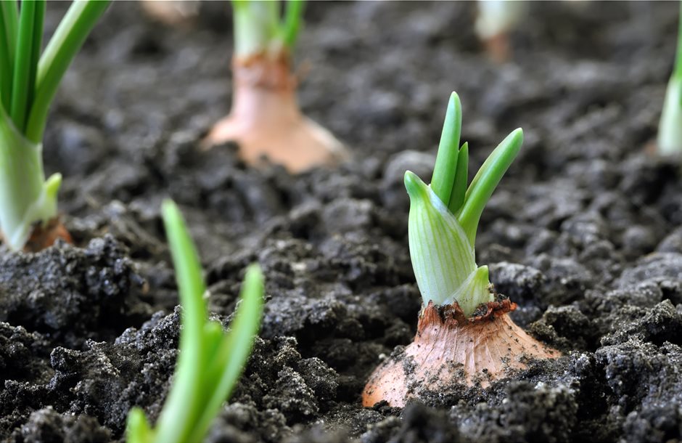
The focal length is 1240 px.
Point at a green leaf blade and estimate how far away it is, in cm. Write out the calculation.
Pixel: (435, 245)
Opposite edges: (413, 173), (450, 298)
Apparent size = √((450 − 413)² + (298 − 173)²) = 130 px
True size ≈ 3.1 cm
Depth = focal length × true size / apparent size = 1240 × 3.1 / 130 = 29.6 cm
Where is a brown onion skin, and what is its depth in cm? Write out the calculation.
Pixel: (455, 353)
Opposite edges: (365, 386), (524, 331)
Apparent size = √((524 − 365)² + (386 − 331)²) = 168 px
True size ≈ 4.1 cm
Depth = focal length × true size / apparent size = 1240 × 4.1 / 168 = 30.3 cm
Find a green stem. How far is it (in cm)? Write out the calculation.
Pixel: (232, 350)
Opposite edges: (199, 440), (260, 269)
Apparent size = √((260 − 199)² + (440 − 269)²) = 182 px
True size ≈ 3.5 cm
Depth = focal length × true size / apparent size = 1240 × 3.5 / 182 = 23.8 cm
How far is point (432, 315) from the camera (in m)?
0.299
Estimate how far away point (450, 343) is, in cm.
29.8
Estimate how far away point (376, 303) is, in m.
0.348
